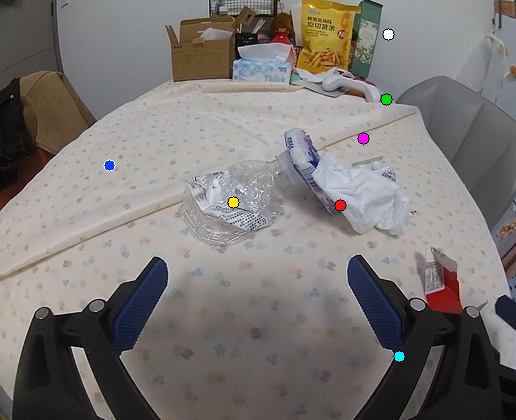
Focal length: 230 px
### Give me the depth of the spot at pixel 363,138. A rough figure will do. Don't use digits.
Thirty-three centimetres

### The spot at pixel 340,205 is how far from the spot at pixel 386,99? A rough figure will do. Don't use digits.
Fifty-nine centimetres

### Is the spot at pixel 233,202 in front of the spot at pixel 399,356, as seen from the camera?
Nope

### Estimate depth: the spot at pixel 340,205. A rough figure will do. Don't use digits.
Seventeen centimetres

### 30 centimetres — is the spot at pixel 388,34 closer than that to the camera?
Nope

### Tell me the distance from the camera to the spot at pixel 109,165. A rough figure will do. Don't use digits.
Twenty-five centimetres

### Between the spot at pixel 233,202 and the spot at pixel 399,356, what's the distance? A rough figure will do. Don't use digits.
Sixteen centimetres

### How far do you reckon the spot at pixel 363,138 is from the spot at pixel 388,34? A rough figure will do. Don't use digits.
Eighty-one centimetres

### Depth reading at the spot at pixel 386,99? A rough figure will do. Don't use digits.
Fifty-four centimetres

